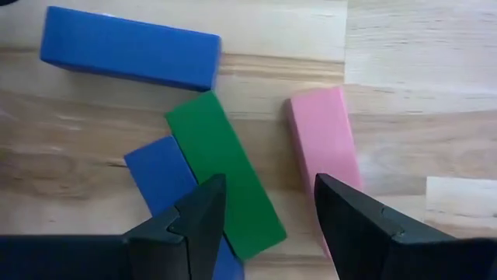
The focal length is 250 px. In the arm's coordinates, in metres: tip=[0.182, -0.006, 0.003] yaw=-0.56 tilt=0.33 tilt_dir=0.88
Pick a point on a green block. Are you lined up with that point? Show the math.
Green block: at (240, 187)
Where the gripper would land: (268, 178)
Error right in the picture: about -0.014 m
Error up in the picture: about 0.000 m
Picture right, in the arm's axes = (cos(yaw), sin(yaw)) = (cos(-0.56), sin(-0.56)) = (0.847, -0.531)
Picture up, in the arm's axes = (-sin(yaw), cos(yaw)) = (0.531, 0.847)
Move = error right * picture right + error up * picture up = -0.014 * (0.847, -0.531) + 0.000 * (0.531, 0.847) = (-0.012, 0.007) m
New position = tip + move = (0.182, -0.006) + (-0.012, 0.007) = (0.170, 0.001) m
Distance to move = sqrt((-0.012)^2 + 0.007^2) = 0.014 m
Lined up (within 0.02 m)? 0.014 < 0.02, so yes
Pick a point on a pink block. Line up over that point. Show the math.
Pink block: at (324, 148)
Where the gripper would land: (268, 178)
Error right in the picture: about 0.024 m
Error up in the picture: about 0.016 m
Picture right, in the arm's axes = (cos(yaw), sin(yaw)) = (cos(-0.56), sin(-0.56)) = (0.847, -0.531)
Picture up, in the arm's axes = (-sin(yaw), cos(yaw)) = (0.531, 0.847)
Move = error right * picture right + error up * picture up = 0.024 * (0.847, -0.531) + 0.016 * (0.531, 0.847) = (0.029, 0.001) m
New position = tip + move = (0.182, -0.006) + (0.029, 0.001) = (0.211, -0.005) m
Distance to move = sqrt(0.029^2 + 0.001^2) = 0.029 m
Lined up to begin with (within 0.02 m)? 0.029 >= 0.02, so no
